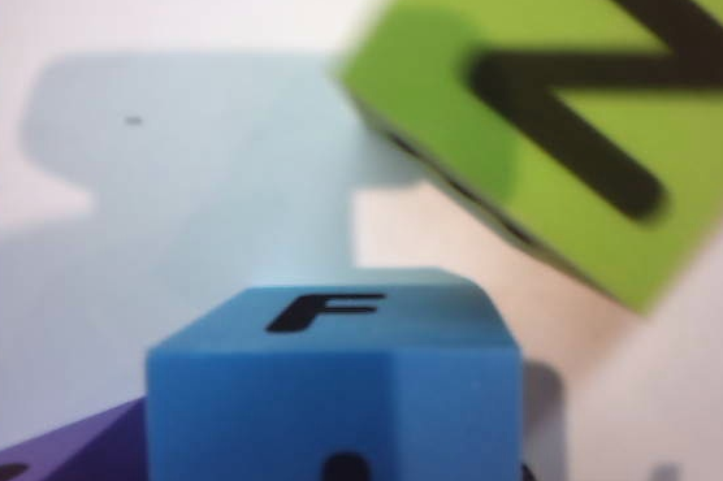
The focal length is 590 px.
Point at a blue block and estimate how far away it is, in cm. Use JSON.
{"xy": [321, 416], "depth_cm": 7.1}
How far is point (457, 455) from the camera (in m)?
0.072
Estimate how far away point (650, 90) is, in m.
0.073
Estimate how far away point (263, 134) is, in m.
0.124
